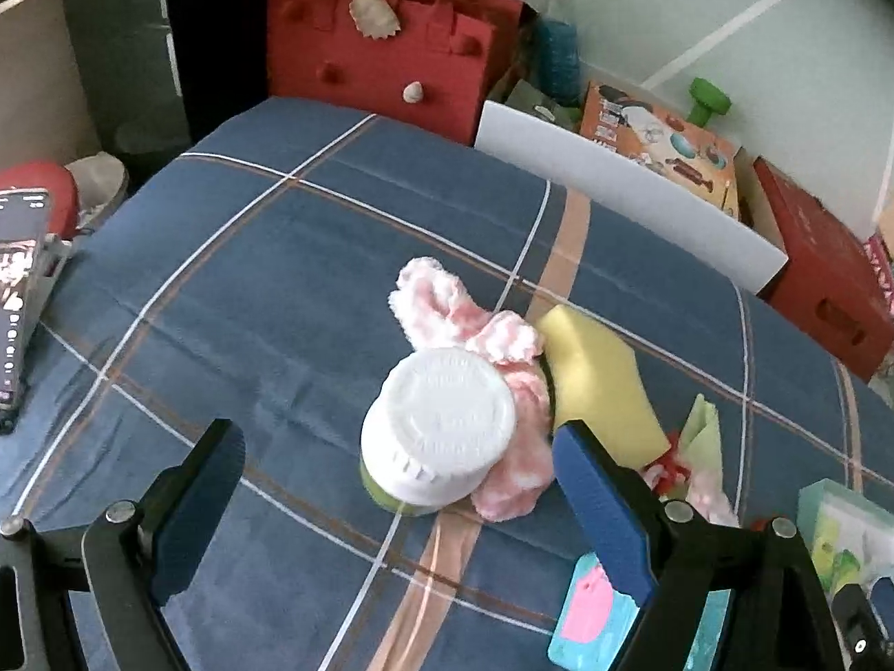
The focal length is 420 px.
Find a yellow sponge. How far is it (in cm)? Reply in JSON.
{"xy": [598, 381], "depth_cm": 19.7}
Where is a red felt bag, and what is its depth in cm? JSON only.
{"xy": [378, 36], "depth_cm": 40.9}
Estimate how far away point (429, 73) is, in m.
0.417
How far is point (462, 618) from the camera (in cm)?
17.6
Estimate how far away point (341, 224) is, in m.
0.315
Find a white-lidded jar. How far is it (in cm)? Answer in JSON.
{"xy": [440, 422], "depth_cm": 14.1}
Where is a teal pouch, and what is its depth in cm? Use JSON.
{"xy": [598, 615], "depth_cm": 13.9}
